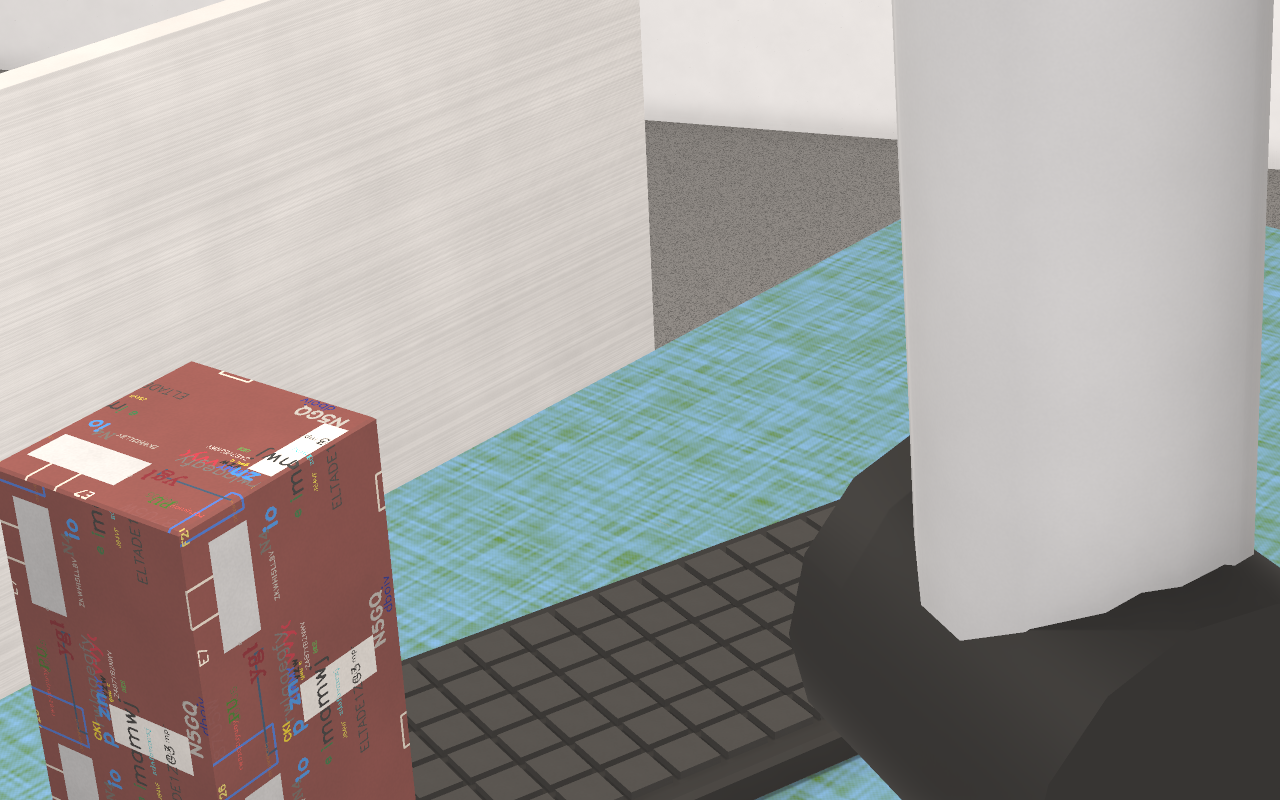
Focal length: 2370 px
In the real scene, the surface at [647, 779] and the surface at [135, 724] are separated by 20.7 cm, point to point.
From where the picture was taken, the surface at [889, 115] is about 301.9 cm away.
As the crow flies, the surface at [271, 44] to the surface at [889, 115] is 186.2 cm.
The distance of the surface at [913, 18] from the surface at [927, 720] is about 16.8 cm.
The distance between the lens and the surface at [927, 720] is 55.9 cm.
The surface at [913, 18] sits 49.4 cm from the camera.
